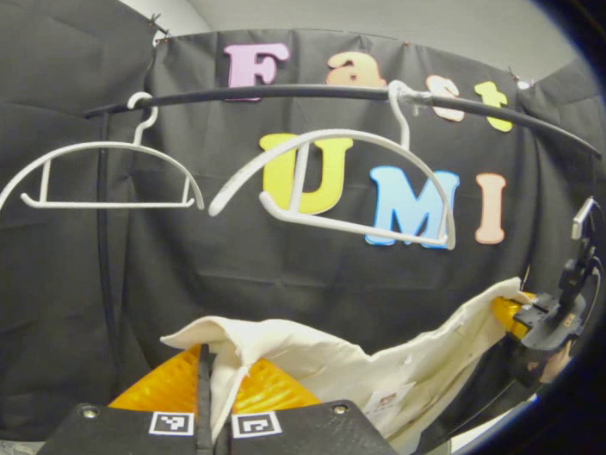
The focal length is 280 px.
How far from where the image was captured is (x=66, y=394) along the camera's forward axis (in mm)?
554

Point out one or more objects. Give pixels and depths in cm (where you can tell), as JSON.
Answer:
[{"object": "white hanger", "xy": [342, 185]}, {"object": "cream garment", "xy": [350, 374]}, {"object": "black rail", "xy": [316, 92], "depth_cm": 29.6}]

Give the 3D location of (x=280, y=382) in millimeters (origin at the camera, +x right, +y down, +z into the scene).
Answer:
(-4, 78, 106)

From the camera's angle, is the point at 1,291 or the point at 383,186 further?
the point at 383,186

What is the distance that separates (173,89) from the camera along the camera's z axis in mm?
950

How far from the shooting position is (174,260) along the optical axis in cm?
92.9

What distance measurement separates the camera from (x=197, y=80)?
952 millimetres

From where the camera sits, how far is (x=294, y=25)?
2139 mm

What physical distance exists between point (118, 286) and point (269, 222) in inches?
24.97

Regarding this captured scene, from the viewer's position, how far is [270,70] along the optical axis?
974 millimetres

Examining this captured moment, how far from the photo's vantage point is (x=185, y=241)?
0.93 meters

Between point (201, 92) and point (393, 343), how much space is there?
3.742ft

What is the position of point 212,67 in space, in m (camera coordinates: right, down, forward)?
(-0.338, -0.788, 0.958)

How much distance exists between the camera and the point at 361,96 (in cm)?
29.4

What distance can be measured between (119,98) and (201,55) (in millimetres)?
451

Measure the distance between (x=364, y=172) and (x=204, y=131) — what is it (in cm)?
64.4

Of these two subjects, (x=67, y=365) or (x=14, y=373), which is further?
(x=67, y=365)

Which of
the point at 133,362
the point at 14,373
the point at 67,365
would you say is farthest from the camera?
the point at 133,362
